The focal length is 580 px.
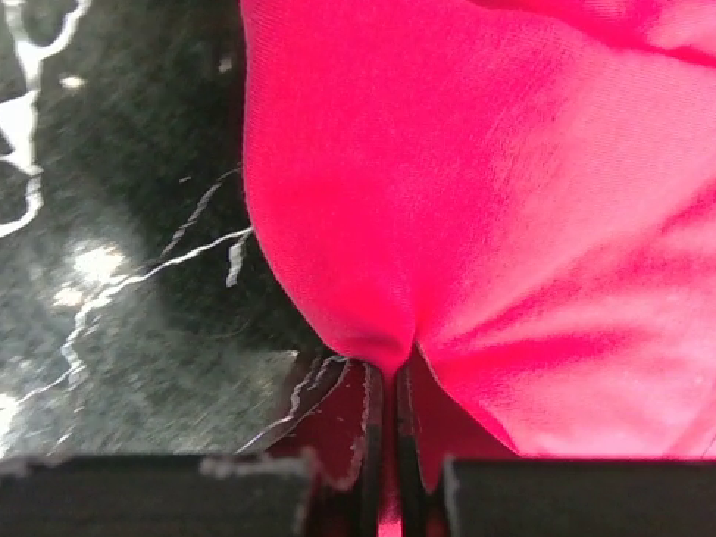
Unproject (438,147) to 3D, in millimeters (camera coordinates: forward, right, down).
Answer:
(121, 17, -25)

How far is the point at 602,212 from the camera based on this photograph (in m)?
0.142

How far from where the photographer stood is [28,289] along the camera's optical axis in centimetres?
11.9

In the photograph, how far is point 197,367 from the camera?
139 mm

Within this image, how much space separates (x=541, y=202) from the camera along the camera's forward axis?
0.133 meters

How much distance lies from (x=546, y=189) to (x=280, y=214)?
6.2 cm

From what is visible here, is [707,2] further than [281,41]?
Yes

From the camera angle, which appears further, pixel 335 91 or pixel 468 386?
pixel 468 386

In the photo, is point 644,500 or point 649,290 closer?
point 644,500

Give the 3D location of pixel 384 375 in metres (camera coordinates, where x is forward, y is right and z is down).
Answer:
(0.119, 0.006, 0.022)

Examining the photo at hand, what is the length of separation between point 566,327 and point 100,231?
118mm

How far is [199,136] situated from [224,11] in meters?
0.023

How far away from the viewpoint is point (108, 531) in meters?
0.032

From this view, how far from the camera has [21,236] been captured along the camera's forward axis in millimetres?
114

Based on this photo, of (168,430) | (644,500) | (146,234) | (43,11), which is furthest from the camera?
(168,430)

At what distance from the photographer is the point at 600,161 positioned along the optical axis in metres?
0.132

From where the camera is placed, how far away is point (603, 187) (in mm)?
137

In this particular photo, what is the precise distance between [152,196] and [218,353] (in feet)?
0.136

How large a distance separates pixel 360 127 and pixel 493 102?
2.9 centimetres

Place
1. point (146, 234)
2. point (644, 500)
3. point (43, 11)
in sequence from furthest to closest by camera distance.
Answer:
1. point (146, 234)
2. point (43, 11)
3. point (644, 500)

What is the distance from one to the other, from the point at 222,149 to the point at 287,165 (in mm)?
15

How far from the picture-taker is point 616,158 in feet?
0.438

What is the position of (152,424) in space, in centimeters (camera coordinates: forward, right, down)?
(14.3, -5.0, 3.8)
